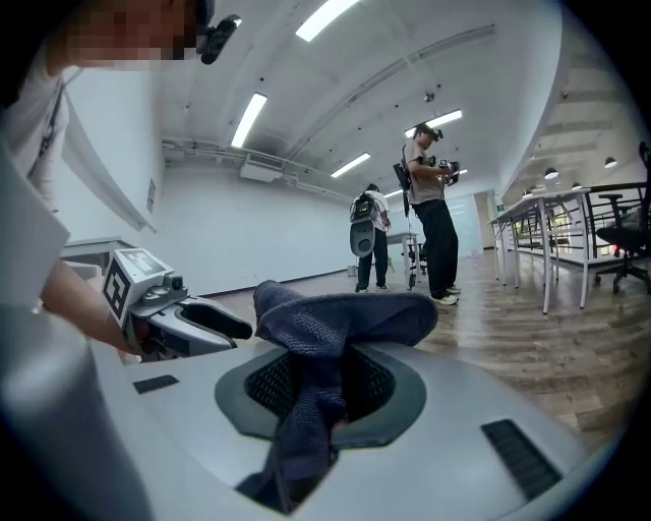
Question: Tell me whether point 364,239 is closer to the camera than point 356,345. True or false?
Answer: false

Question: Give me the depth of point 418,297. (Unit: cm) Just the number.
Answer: 8.6

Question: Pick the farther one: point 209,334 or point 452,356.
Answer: point 452,356

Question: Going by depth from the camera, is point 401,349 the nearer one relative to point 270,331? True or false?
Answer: true

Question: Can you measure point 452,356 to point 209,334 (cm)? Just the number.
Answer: 91.5

